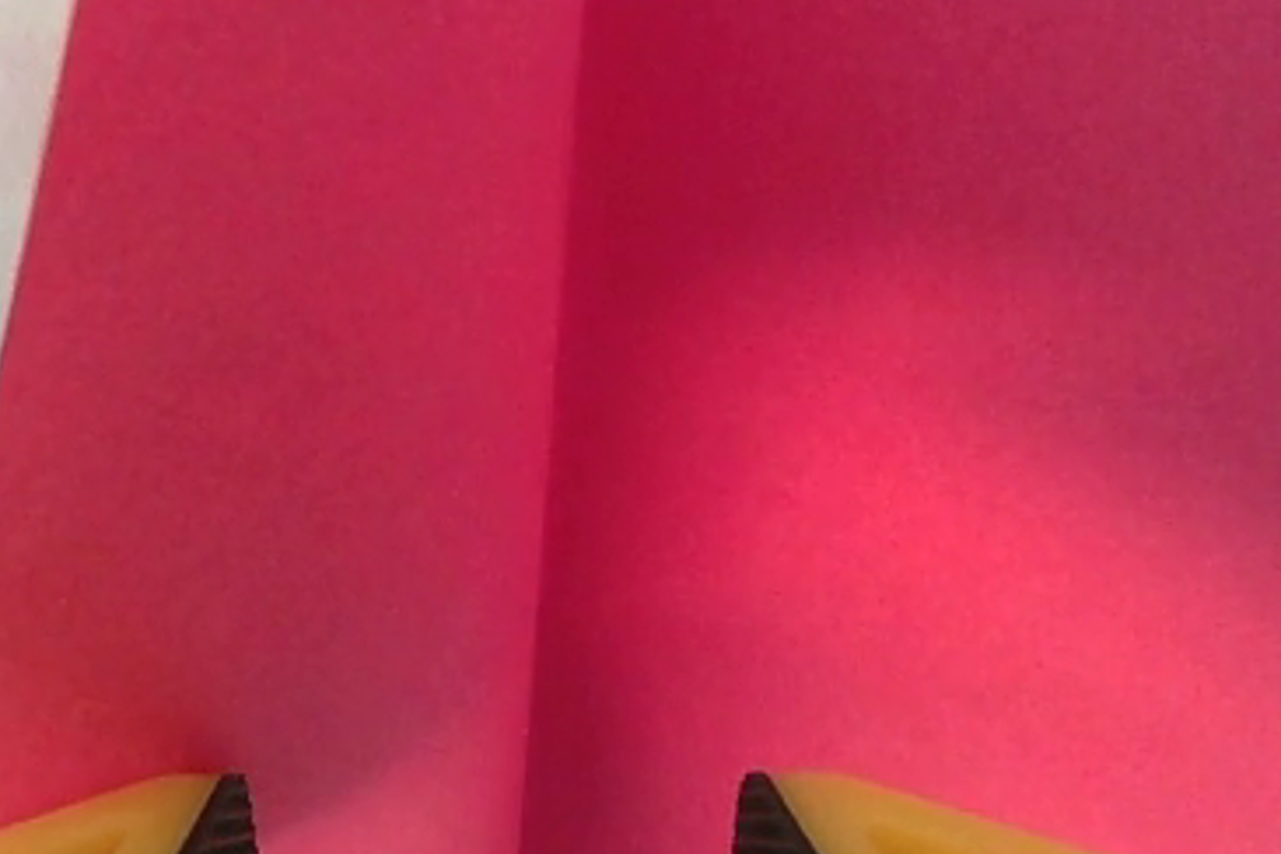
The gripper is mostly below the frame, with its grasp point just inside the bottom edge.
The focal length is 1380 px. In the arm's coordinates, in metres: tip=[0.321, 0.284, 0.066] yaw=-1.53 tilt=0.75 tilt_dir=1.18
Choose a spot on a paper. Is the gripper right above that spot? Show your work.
Paper: pixel (1048, 250)
Spot straight below the gripper: (814, 633)
Error right in the image: about 0.018 m
Error up in the image: about 0.036 m
Image right, in the arm's axes = (cos(yaw), sin(yaw)) = (cos(-1.53), sin(-1.53)) = (0.041, -0.999)
Image up, in the arm's axes = (-sin(yaw), cos(yaw)) = (0.999, 0.041)
Move = error right * image right + error up * image up = 0.018 * (0.041, -0.999) + 0.036 * (0.999, 0.041) = (0.037, -0.017) m
Target = tip + move = (0.321, 0.284) + (0.037, -0.017) = (0.358, 0.267) m
Length of the move = sqrt(0.037^2 + (-0.017)^2) = 0.041 m
Lined up (within 0.02 m)? 0.041 >= 0.02, so no
